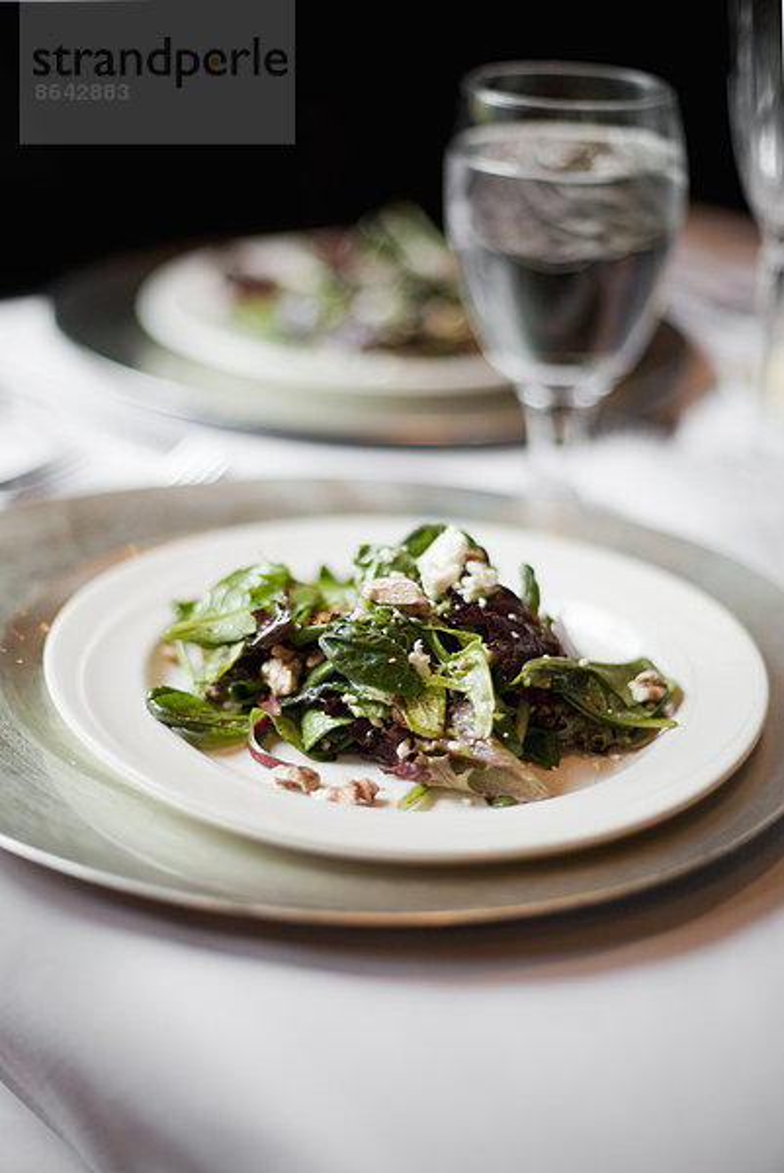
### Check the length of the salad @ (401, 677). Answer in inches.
6.0 inches

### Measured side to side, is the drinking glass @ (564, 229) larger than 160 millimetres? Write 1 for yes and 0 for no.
0

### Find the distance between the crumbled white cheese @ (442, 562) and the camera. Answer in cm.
63.3 centimetres

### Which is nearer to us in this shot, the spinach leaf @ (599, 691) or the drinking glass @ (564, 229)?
The spinach leaf

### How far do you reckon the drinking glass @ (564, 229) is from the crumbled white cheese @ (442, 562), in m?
0.225 metres

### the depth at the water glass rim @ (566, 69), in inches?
33.3 inches

